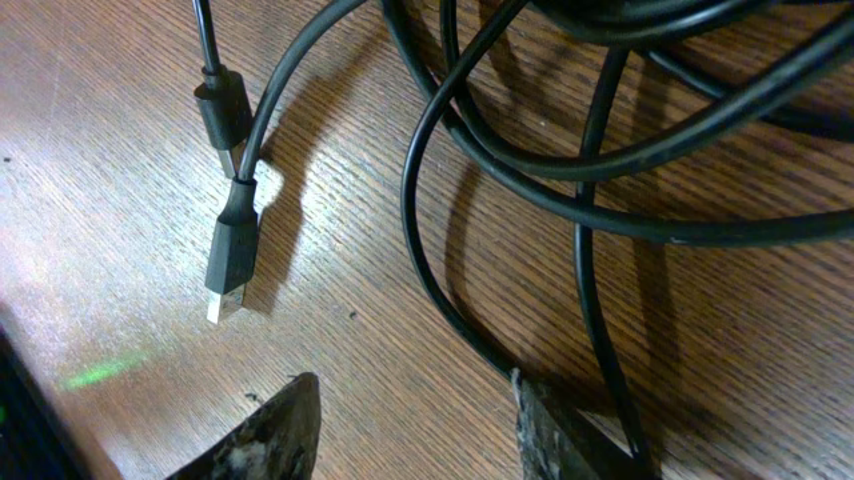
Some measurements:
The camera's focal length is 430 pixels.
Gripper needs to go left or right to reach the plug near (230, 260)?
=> left
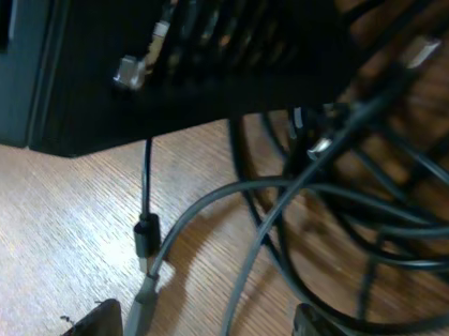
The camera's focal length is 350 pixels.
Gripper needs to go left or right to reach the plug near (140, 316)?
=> left
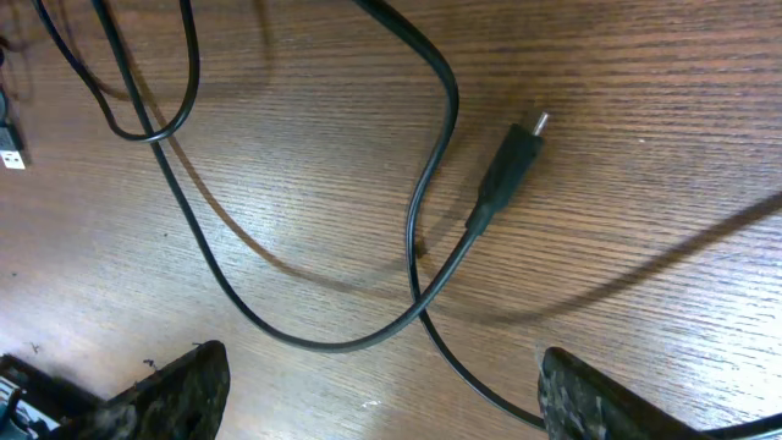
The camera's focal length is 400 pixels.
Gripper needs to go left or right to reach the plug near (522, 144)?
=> right
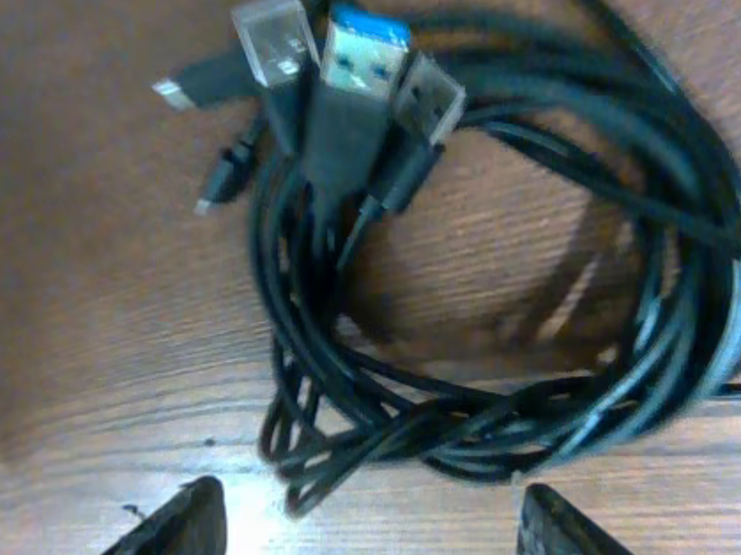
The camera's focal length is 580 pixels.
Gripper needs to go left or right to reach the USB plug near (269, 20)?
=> left
